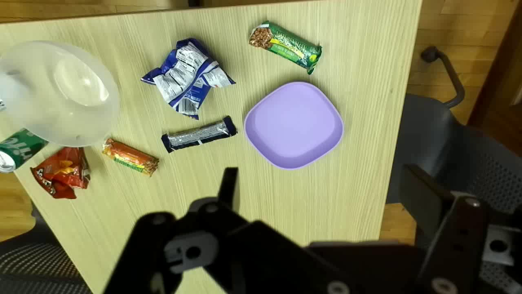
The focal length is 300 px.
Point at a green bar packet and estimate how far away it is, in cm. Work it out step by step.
Position in the image: (287, 45)
Edges: (253, 29), (318, 61)
Apparent span = √((318 - 253)² + (61 - 29)²) = 72 px
Actual span ≈ 13.0 cm
Depth = focal length × actual span / apparent span = 300 × 13.0 / 72 = 54.2 cm
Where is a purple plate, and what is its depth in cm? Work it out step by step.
Position in the image: (295, 123)
Edges: (260, 153), (329, 99)
Apparent span = √((329 - 260)² + (153 - 99)²) = 88 px
Actual span ≈ 18.4 cm
Depth = focal length × actual span / apparent span = 300 × 18.4 / 88 = 62.7 cm
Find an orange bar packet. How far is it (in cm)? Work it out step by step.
Position in the image: (130, 157)
Edges: (103, 145), (156, 168)
Apparent span = √((156 - 103)² + (168 - 145)²) = 58 px
Actual span ≈ 12.5 cm
Depth = focal length × actual span / apparent span = 300 × 12.5 / 58 = 64.7 cm
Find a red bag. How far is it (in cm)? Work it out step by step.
Position in the image: (64, 171)
Edges: (53, 154), (74, 188)
Apparent span = √((74 - 53)² + (188 - 154)²) = 40 px
Actual span ≈ 9.0 cm
Depth = focal length × actual span / apparent span = 300 × 9.0 / 40 = 67.5 cm
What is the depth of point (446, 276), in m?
0.071
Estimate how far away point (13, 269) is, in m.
1.126
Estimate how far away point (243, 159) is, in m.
0.694
